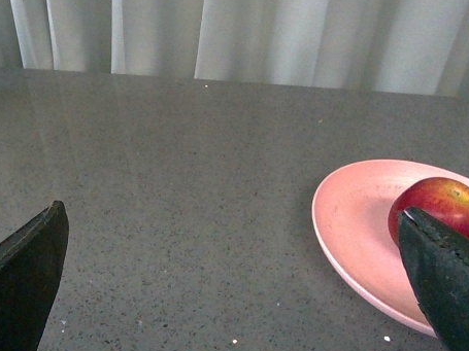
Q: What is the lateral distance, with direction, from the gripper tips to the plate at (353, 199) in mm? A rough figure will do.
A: 174 millimetres to the right
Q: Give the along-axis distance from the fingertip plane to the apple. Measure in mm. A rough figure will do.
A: 207 millimetres
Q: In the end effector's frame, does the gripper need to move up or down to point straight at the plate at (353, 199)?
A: down
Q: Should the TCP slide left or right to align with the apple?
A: right
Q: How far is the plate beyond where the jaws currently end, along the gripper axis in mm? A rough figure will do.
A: 285 millimetres
